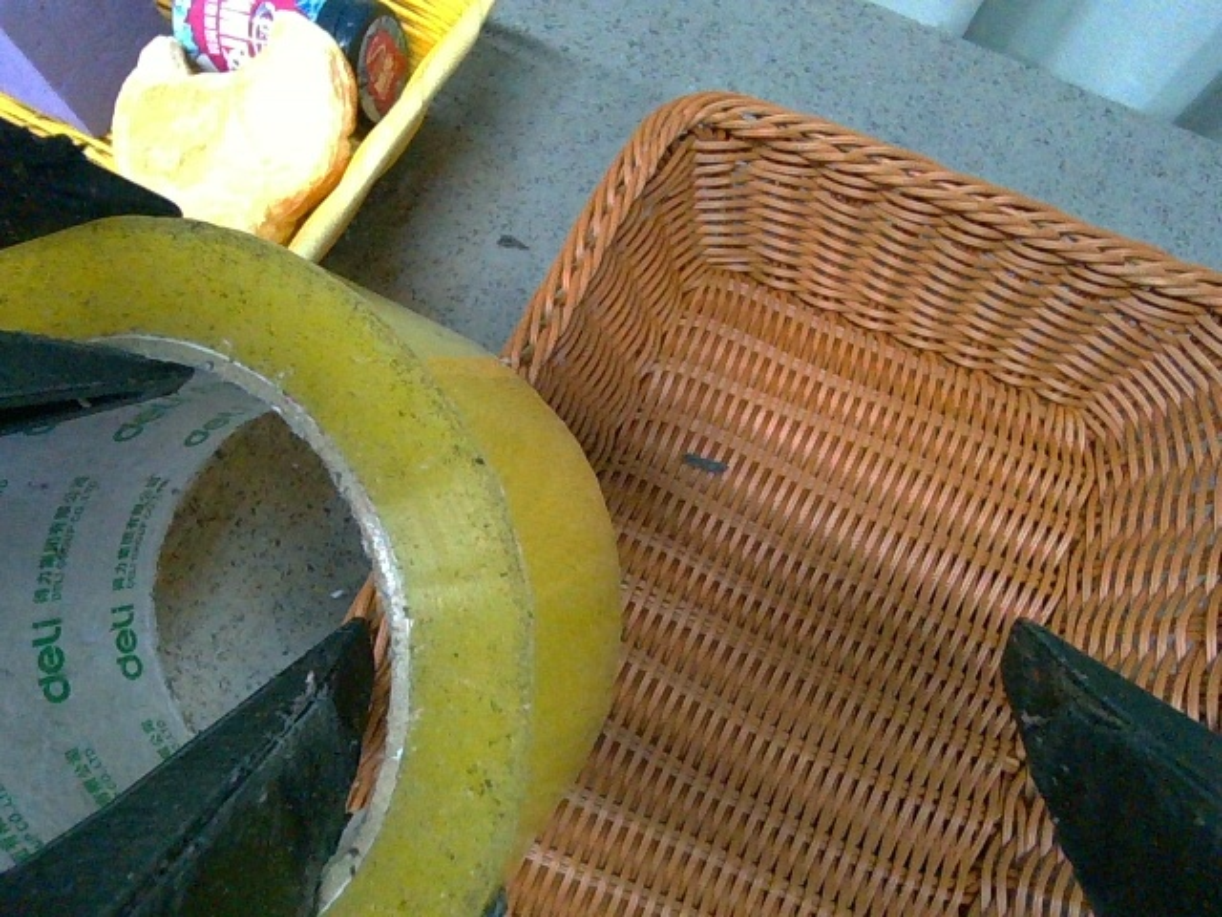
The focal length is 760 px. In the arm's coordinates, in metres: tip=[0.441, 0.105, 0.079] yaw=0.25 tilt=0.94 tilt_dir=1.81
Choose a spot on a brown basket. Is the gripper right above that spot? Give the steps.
Brown basket: at (892, 411)
Where the gripper would land: (621, 735)
Gap right in the image ~ 0.100 m
Gap up in the image ~ 0.116 m
Image right, in the arm's axes = (cos(yaw), sin(yaw)) = (cos(0.25), sin(0.25)) = (0.969, 0.247)
Image up, in the arm's axes = (-sin(yaw), cos(yaw)) = (-0.247, 0.969)
Move = gap right * image right + gap up * image up = 0.100 * (0.969, 0.247) + 0.116 * (-0.247, 0.969) = (0.068, 0.137) m
New position = tip + move = (0.441, 0.105) + (0.068, 0.137) = (0.509, 0.242) m
Length of the move = sqrt(0.068**2 + 0.137**2) = 0.153 m
Lined up (within 0.02 m)? 0.153 >= 0.02, so no
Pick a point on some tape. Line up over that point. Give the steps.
Tape: at (468, 488)
Where the gripper would land: (621, 735)
Gap right in the image ~ -0.025 m
Gap up in the image ~ 0.014 m
Image right, in the arm's axes = (cos(yaw), sin(yaw)) = (cos(0.25), sin(0.25)) = (0.969, 0.247)
Image up, in the arm's axes = (-sin(yaw), cos(yaw)) = (-0.247, 0.969)
Move = gap right * image right + gap up * image up = -0.025 * (0.969, 0.247) + 0.014 * (-0.247, 0.969) = (-0.028, 0.007) m
New position = tip + move = (0.441, 0.105) + (-0.028, 0.007) = (0.413, 0.112) m
Length of the move = sqrt((-0.028)**2 + 0.007**2) = 0.029 m
Lined up to begin with (within 0.02 m)? 0.029 >= 0.02, so no
